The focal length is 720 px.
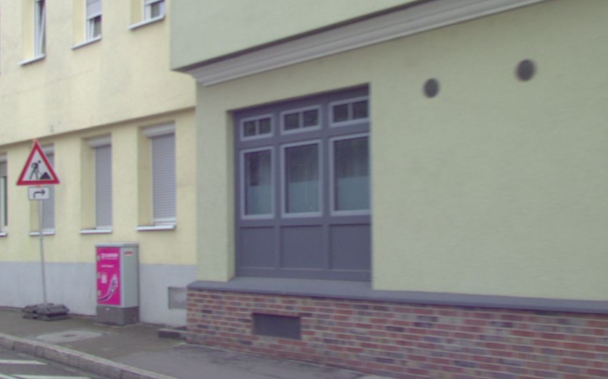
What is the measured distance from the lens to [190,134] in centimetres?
1034

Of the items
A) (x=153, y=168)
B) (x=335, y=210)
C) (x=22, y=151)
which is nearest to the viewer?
(x=335, y=210)

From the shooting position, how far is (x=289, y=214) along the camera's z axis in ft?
27.2

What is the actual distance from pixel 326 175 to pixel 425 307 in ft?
6.15

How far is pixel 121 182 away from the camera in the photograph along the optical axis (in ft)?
37.1

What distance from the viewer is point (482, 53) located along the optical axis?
6.62 m

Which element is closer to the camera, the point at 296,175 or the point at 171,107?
the point at 296,175

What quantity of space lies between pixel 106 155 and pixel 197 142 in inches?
103

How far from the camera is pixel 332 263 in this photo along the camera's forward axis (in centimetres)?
780

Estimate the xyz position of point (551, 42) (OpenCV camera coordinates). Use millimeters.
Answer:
(2027, -1178, 6192)

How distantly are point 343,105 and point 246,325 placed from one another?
270cm

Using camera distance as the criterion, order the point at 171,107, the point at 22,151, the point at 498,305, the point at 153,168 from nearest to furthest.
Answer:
the point at 498,305 → the point at 171,107 → the point at 153,168 → the point at 22,151

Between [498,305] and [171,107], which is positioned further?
[171,107]

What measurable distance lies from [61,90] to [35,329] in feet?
13.1

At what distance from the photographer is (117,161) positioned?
11.4 m

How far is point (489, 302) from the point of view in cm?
637

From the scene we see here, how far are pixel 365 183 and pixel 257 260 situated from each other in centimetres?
168

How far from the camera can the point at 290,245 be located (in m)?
8.33

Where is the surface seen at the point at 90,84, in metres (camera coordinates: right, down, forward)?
(-3.52, -1.68, 11.71)

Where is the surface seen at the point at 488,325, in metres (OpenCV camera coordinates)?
(1.57, 1.14, 6.33)

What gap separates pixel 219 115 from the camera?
8928 mm

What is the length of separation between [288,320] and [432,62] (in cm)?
320

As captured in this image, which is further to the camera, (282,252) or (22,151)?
(22,151)
